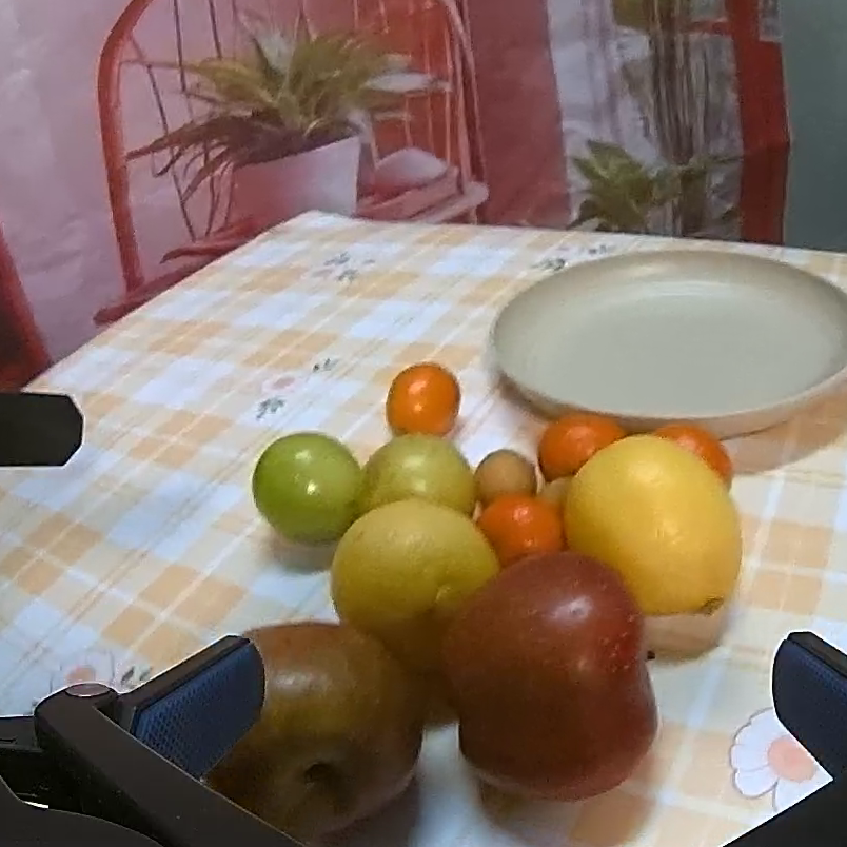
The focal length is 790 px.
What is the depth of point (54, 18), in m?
0.56
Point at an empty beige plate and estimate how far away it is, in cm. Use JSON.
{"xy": [676, 337], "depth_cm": 42.1}
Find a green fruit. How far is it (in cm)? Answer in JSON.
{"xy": [306, 486], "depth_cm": 30.3}
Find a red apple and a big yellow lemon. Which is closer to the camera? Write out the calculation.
Red apple: at (554, 668), depth: about 18.7 cm
Big yellow lemon: at (653, 526), depth: about 24.3 cm
Depths: 18.7 < 24.3
Closer to the camera: red apple
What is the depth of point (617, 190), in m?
0.97
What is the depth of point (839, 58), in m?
1.35
